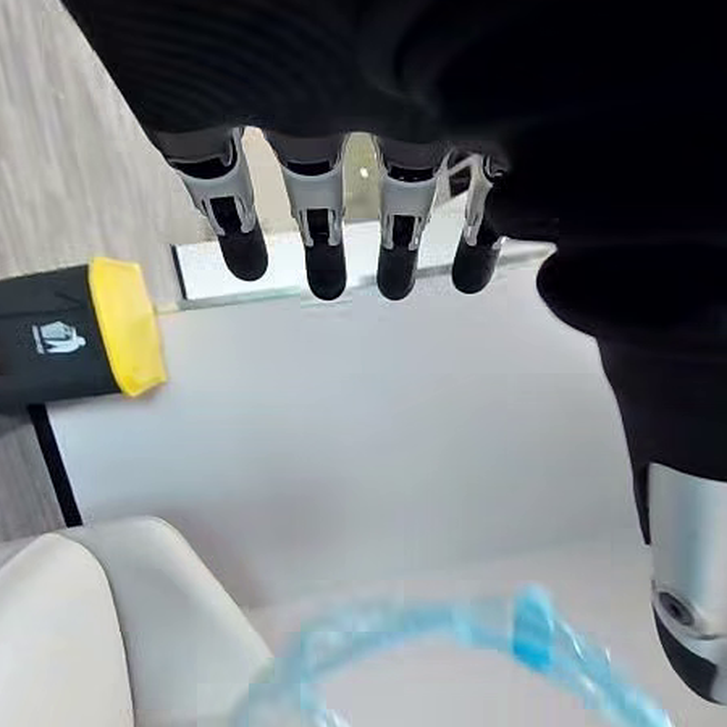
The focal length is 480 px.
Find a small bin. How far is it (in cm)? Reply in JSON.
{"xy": [71, 331], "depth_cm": 112.8}
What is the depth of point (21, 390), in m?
1.13
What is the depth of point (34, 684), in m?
0.66
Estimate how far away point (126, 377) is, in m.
1.14
